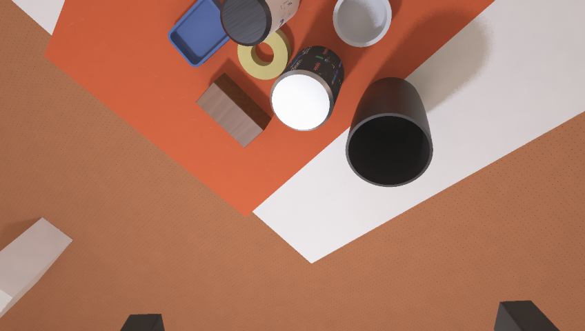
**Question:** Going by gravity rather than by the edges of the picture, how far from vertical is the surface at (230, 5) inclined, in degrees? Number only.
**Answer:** 89

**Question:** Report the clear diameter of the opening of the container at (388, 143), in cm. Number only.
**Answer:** 9

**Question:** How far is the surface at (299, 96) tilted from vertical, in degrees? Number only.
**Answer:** 90

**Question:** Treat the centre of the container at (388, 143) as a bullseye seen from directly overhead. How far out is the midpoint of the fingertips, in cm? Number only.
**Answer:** 10

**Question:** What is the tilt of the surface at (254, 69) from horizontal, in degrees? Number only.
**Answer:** 0

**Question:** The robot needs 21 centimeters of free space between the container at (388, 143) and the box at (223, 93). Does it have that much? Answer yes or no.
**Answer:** No

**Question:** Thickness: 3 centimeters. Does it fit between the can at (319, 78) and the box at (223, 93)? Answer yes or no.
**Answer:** Yes

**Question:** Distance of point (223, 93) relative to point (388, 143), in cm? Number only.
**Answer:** 23

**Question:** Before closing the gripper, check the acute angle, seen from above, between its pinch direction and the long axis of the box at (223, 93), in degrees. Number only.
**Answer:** 45

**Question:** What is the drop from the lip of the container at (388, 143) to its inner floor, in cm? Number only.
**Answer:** 13

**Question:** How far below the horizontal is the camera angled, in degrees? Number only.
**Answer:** 55

